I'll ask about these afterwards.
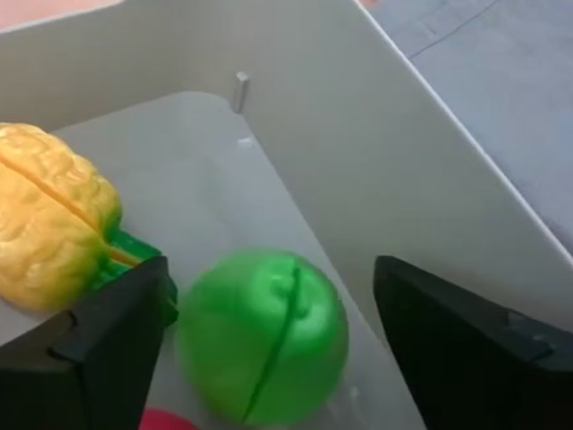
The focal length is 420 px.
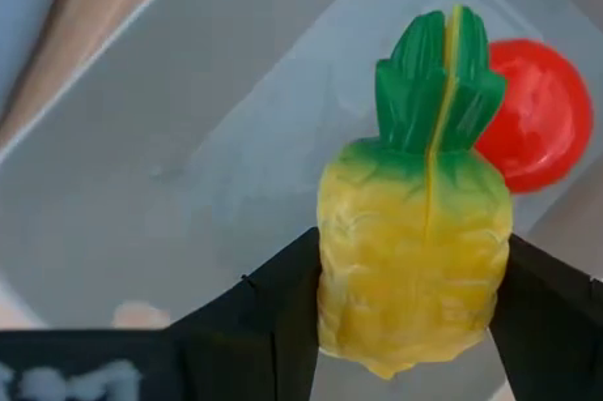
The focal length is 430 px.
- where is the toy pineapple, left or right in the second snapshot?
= right
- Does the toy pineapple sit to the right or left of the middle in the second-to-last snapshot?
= left
